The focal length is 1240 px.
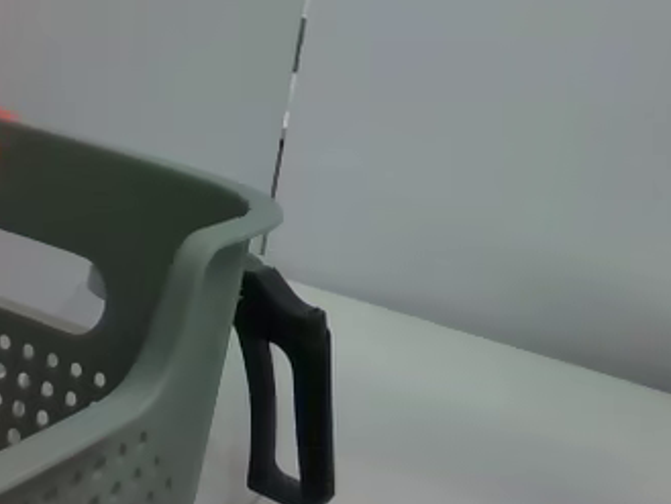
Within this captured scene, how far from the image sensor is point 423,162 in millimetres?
938

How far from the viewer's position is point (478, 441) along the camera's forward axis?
0.731m

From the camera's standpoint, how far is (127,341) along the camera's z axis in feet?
1.324

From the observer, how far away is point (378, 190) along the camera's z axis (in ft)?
3.136

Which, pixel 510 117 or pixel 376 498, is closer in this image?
pixel 376 498

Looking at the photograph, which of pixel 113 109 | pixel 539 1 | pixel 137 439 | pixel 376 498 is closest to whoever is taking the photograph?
pixel 137 439

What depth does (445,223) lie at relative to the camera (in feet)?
3.095

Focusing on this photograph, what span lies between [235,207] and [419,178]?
1.914 ft

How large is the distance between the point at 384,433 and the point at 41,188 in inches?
13.79

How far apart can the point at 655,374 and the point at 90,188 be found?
0.611 m

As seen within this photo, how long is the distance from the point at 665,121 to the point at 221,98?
0.314 metres

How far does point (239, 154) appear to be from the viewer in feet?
2.994

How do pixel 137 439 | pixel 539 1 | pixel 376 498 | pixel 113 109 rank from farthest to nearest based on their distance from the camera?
pixel 539 1 > pixel 113 109 > pixel 376 498 > pixel 137 439

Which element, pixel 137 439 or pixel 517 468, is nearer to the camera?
pixel 137 439

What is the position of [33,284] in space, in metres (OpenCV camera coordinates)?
(-0.174, 0.019, 0.721)

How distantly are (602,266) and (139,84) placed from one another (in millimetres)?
368

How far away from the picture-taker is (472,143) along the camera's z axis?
92.3 cm

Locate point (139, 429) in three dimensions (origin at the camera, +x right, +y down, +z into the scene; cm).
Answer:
(-4.9, 4.4, 31.2)

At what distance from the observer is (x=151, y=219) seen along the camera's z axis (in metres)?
0.394

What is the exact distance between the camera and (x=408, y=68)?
0.926 m

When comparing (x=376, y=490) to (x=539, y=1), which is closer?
(x=376, y=490)

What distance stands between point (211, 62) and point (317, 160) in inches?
6.25

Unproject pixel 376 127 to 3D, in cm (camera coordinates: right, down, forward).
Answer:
(3.1, -9.5, 94.4)
